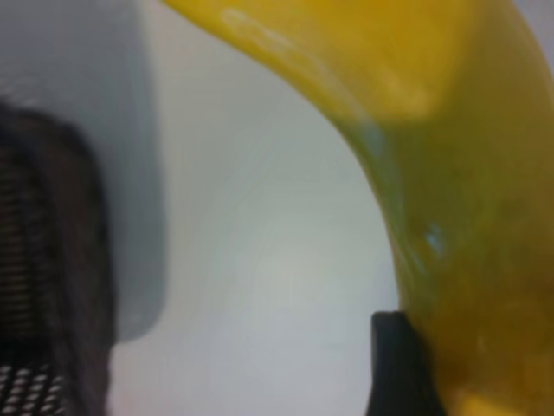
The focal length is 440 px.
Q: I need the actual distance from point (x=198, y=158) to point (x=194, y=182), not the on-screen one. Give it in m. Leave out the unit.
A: 0.016
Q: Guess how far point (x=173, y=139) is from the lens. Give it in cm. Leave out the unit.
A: 27.2
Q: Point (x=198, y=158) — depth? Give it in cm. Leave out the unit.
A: 27.3
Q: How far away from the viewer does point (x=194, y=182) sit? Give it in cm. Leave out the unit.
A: 27.6
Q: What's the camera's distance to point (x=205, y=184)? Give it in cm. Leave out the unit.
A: 27.5
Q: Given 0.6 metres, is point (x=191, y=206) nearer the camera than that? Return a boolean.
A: True
